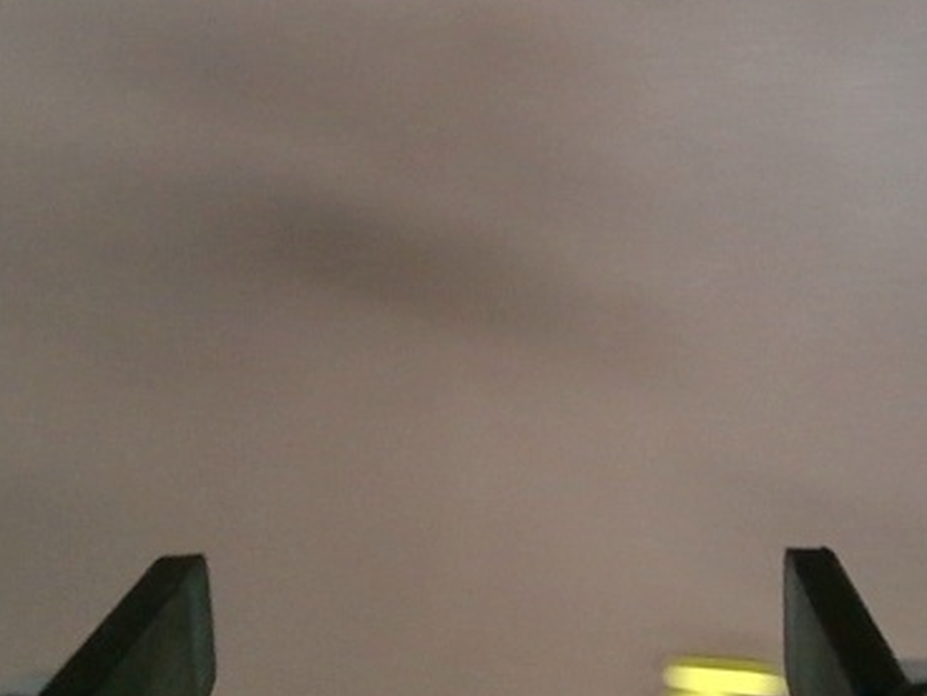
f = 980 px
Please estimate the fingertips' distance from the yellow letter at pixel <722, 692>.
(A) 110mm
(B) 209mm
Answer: B
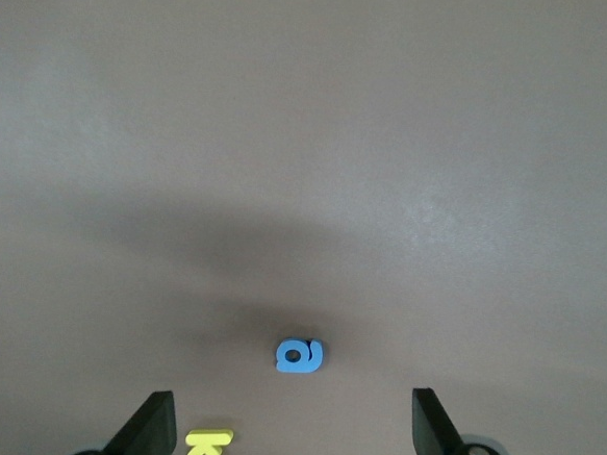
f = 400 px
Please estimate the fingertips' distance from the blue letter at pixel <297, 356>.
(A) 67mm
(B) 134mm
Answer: B
